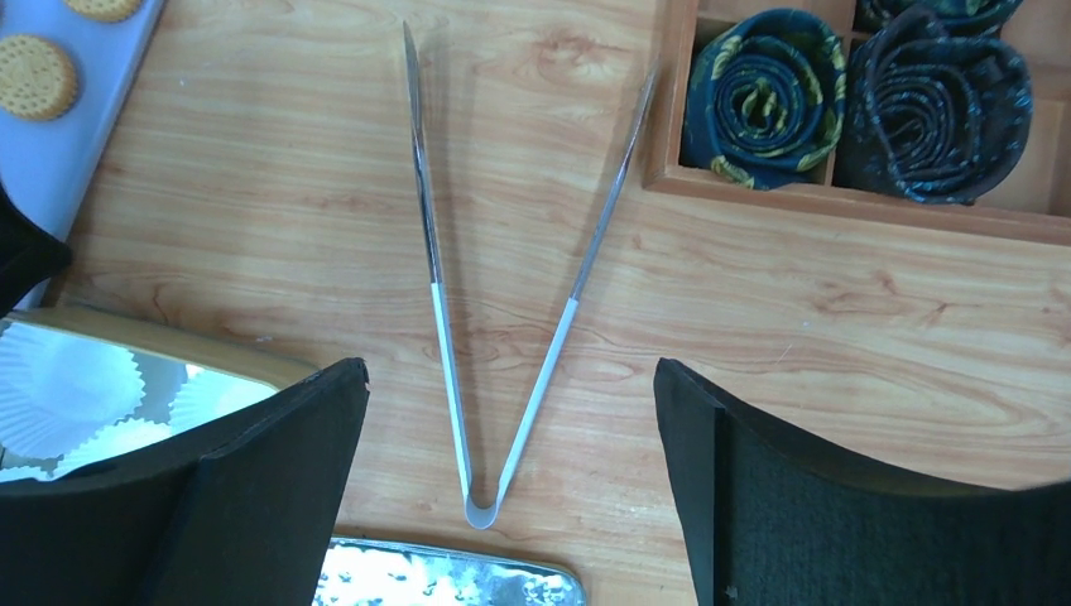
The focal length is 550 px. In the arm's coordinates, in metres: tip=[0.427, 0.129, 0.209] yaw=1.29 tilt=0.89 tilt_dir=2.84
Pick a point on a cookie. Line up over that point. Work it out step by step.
Cookie: at (38, 81)
Spot straight below the gripper: (515, 338)
Error right in the image ≈ -0.283 m
Error up in the image ≈ 0.154 m
Image right, in the arm's axes = (cos(yaw), sin(yaw)) = (cos(1.29), sin(1.29)) = (0.277, 0.961)
Image up, in the arm's axes = (-sin(yaw), cos(yaw)) = (-0.961, 0.277)
Move = error right × image right + error up × image up = -0.283 × (0.277, 0.961) + 0.154 × (-0.961, 0.277) = (-0.226, -0.229) m
Target = tip + move = (0.427, 0.129) + (-0.226, -0.229) = (0.201, -0.100) m
Distance to move = √((-0.226)² + (-0.229)²) = 0.322 m
Lined up to begin with (within 0.02 m)? 0.322 ≥ 0.02, so no
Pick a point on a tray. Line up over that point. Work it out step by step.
Tray: at (1038, 195)
Spot straight below the gripper: (515, 338)
Error right in the image ≈ 0.325 m
Error up in the image ≈ 0.089 m
Image right, in the arm's axes = (cos(yaw), sin(yaw)) = (cos(1.29), sin(1.29)) = (0.277, 0.961)
Image up, in the arm's axes = (-sin(yaw), cos(yaw)) = (-0.961, 0.277)
Move = error right × image right + error up × image up = 0.325 × (0.277, 0.961) + 0.089 × (-0.961, 0.277) = (0.004, 0.337) m
Target = tip + move = (0.427, 0.129) + (0.004, 0.337) = (0.431, 0.466) m
Distance to move = √(0.004² + 0.337²) = 0.337 m
Lined up to begin with (within 0.02 m)? 0.337 ≥ 0.02, so no
